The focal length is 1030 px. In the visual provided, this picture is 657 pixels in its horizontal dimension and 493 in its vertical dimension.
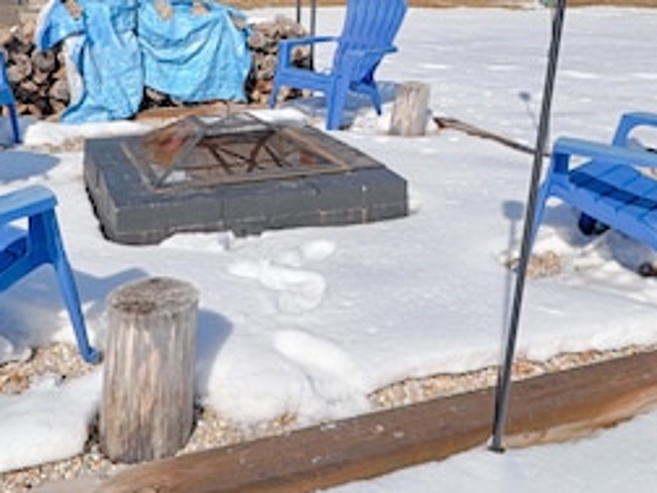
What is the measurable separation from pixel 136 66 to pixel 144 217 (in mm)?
3287

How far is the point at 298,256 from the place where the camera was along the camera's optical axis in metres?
3.59

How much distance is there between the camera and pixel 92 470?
90.7 inches

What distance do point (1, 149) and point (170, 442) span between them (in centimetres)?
369

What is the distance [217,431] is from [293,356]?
0.38 m

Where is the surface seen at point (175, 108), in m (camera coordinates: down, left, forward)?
(-0.96, 1.05, 7.11)

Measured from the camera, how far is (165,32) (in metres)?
6.88

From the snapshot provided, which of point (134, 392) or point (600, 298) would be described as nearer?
point (134, 392)

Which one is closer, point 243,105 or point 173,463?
point 173,463

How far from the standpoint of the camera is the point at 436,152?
5463 mm

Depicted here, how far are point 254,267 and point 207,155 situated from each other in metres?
0.81

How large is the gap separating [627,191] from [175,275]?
152 centimetres

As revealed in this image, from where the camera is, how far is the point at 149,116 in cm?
681

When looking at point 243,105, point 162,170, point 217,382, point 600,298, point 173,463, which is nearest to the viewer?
point 173,463

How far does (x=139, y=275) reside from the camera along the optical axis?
3.39 meters

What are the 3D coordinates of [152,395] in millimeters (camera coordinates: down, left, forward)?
(318, 379, 2269)

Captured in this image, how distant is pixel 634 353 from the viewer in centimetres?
288

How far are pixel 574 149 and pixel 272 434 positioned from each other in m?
1.58

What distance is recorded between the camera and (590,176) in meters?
3.62

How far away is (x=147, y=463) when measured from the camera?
85.9 inches

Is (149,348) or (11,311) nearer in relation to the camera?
(149,348)

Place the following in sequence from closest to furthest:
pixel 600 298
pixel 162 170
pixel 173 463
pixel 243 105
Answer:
pixel 173 463 < pixel 600 298 < pixel 162 170 < pixel 243 105

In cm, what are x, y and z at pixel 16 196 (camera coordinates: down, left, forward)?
(-12, 75, 253)
